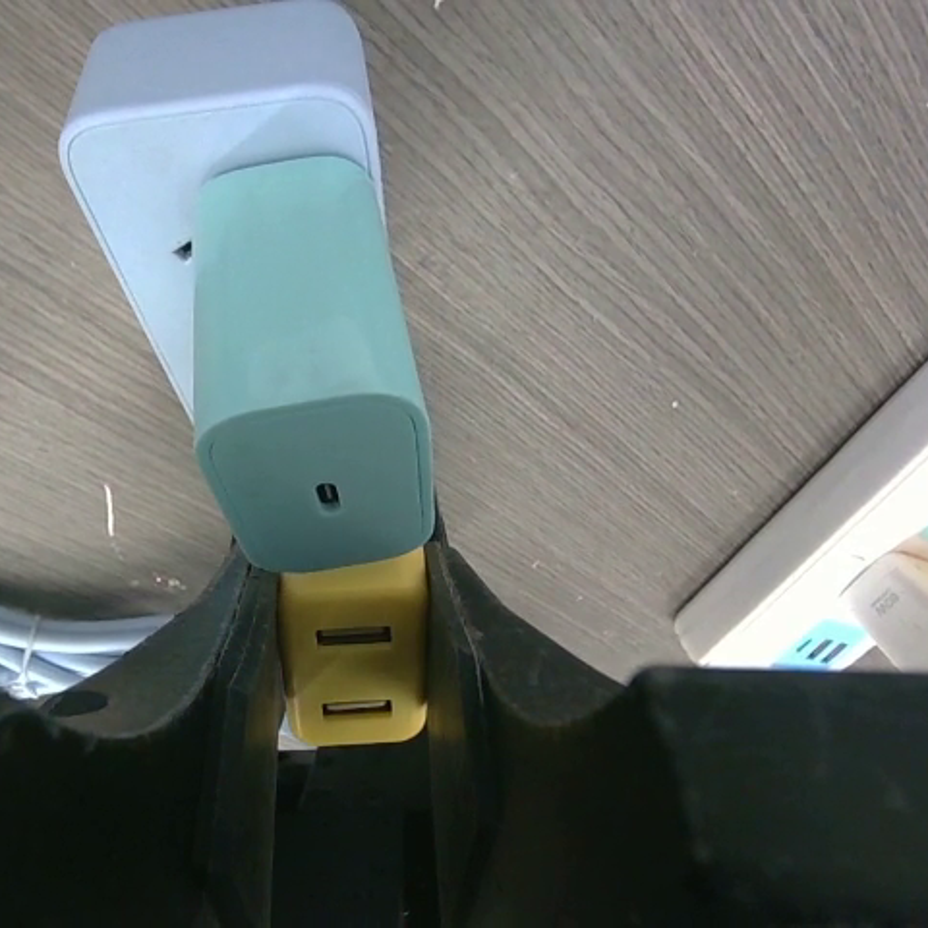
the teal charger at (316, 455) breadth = 3 cm.
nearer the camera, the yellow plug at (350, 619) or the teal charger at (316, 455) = The teal charger.
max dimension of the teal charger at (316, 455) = 6 cm.
